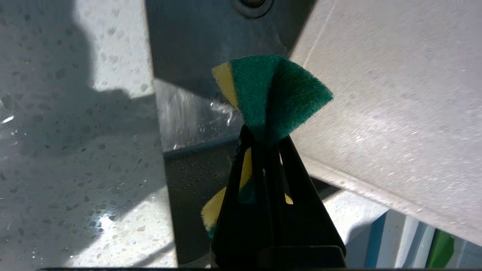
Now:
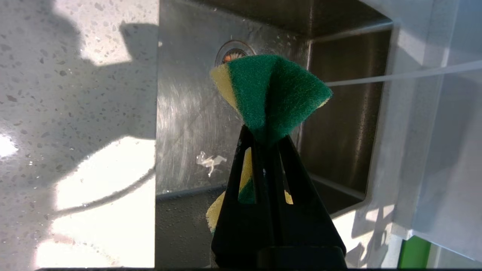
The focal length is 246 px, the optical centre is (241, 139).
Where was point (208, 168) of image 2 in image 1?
[226, 115]
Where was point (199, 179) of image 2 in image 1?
[216, 129]
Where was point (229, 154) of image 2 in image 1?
hidden
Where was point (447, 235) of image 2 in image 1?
out of view
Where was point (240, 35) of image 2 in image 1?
out of view
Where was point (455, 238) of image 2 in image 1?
out of view
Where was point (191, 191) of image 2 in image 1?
[209, 144]
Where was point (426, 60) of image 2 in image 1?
out of view
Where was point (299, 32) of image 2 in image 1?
out of view
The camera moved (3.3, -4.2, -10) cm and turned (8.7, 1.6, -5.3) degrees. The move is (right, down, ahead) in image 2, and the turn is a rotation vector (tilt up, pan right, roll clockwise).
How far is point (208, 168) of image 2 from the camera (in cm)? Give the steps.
Match in image 1: (226, 115)
Lens distortion: small
With the camera's turn undone = (226, 115) rotated by (-8.7, -1.6, 5.3) degrees = (220, 151)
Shift in y = 151 - 168 = -17 px
Pixels from centre = 151 - 139 = 12 px
Depth = (focal length · move down - pixels from centre · move ahead) / shift = (246 · (-4.2) - 12 · (-10)) / (-17) = (-1033.2 - (-120)) / (-17) = -913.2 / (-17) = 53.7 cm
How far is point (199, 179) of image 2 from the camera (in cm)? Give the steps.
Match in image 1: (216, 129)
Lens distortion: small
With the camera's turn undone = (216, 129) rotated by (-8.7, -1.6, 5.3) degrees = (208, 164)
Shift in y = 164 - 179 = -15 px
Pixels from centre = 164 - 139 = 25 px
Depth = (focal length · move down - pixels from centre · move ahead) / shift = (246 · (-4.2) - 25 · (-10)) / (-15) = (-1033.2 - (-250)) / (-15) = -783.2 / (-15) = 52.2 cm
